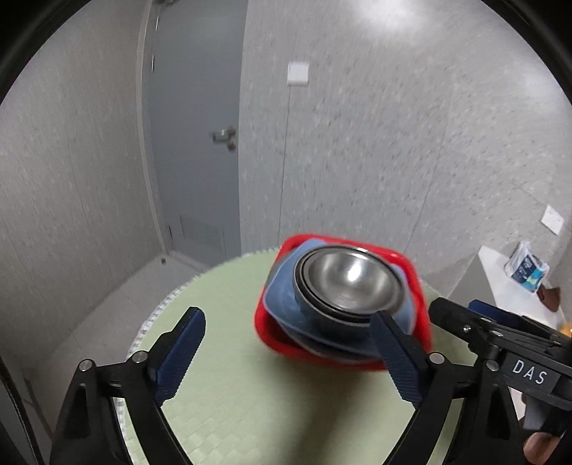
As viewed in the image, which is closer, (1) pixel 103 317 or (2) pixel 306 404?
(2) pixel 306 404

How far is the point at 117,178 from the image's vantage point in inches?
42.59

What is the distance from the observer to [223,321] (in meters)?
0.330

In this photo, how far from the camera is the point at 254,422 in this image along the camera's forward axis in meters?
0.212

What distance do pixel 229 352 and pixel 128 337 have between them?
1343mm

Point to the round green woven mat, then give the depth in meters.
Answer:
[232,393], 0.240 meters

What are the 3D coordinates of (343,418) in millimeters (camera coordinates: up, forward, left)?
(-208, 219, -70)

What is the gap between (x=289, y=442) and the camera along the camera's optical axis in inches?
7.63

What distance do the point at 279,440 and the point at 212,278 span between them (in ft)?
0.973

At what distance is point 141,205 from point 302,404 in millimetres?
1619

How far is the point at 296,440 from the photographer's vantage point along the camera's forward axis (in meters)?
0.196

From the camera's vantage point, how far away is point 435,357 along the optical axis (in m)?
0.068

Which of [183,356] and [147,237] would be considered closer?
[183,356]

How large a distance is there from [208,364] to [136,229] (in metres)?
1.524

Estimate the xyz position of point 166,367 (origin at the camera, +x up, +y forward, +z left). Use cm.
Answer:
(-4.4, 6.8, 4.5)

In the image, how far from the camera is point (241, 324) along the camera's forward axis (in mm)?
327

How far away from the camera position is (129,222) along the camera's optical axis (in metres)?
1.305

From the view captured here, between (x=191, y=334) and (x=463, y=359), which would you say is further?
(x=463, y=359)
